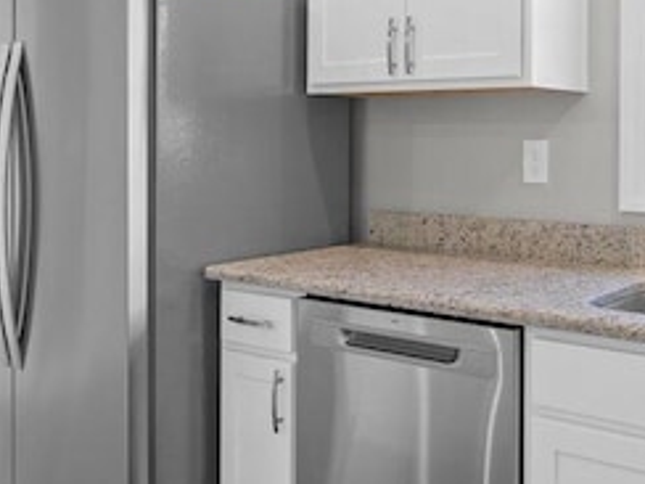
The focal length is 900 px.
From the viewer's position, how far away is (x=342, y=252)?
278 cm

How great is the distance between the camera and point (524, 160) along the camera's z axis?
2.60 m

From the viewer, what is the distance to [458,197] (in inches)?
110

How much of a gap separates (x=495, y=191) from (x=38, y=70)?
1.32 metres

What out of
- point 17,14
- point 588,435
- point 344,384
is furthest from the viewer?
point 17,14

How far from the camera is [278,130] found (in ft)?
8.88

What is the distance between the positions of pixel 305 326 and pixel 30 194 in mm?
896

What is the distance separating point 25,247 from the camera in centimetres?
266

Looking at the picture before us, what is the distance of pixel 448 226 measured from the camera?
2.79 meters

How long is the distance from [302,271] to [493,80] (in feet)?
2.28

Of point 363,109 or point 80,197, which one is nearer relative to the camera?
point 80,197

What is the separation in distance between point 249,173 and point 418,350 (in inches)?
33.4

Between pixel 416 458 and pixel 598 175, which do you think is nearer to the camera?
pixel 416 458

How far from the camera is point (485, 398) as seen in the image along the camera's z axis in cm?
191

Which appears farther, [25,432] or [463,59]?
[25,432]

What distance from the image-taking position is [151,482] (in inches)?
97.4

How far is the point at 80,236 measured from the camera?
250 centimetres

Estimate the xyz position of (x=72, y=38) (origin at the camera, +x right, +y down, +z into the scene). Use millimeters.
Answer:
(-634, -539, 2474)

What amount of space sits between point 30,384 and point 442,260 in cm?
118

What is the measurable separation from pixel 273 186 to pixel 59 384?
0.77 m

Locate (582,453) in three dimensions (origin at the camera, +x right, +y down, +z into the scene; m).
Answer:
(0.52, 0.42, 1.76)

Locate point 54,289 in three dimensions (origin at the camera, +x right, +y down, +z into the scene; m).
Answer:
(-0.69, 0.12, 2.61)

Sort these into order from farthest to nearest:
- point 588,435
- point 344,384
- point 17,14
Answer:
point 17,14
point 344,384
point 588,435
